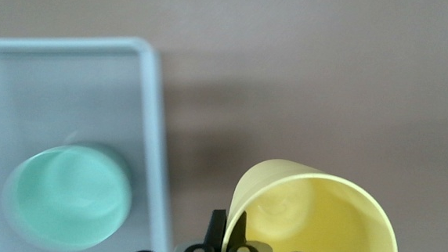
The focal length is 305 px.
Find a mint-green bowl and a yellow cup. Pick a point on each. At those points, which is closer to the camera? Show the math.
Mint-green bowl: pixel (69, 196), depth ~ 37.8 cm
Yellow cup: pixel (324, 219), depth ~ 19.0 cm
Comparison: 19.0 < 37.8
Closer: yellow cup
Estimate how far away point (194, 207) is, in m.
0.41
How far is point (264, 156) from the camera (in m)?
0.40
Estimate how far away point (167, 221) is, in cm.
40.4
